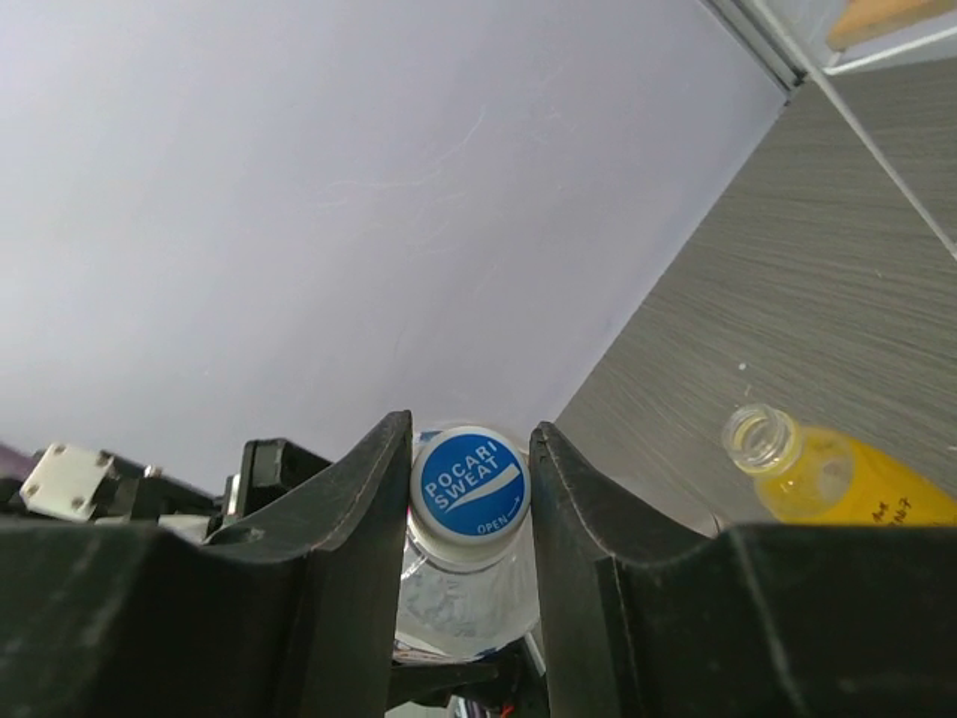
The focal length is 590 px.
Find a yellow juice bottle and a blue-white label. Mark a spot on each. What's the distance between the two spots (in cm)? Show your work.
Yellow juice bottle: pixel (815, 474), depth ≈ 24.8 cm
Blue-white label: pixel (473, 477), depth ≈ 13.8 cm
Gap across the image ≈ 14.6 cm
Depth gap = 24.8 - 13.8 = 11.0 cm
Total distance = √(gap across the image² + depth gap²) = √(14.6² + 11.0²) = 18.3 cm
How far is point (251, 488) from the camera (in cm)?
23.7
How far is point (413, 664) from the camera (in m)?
0.254
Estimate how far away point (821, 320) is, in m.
0.515
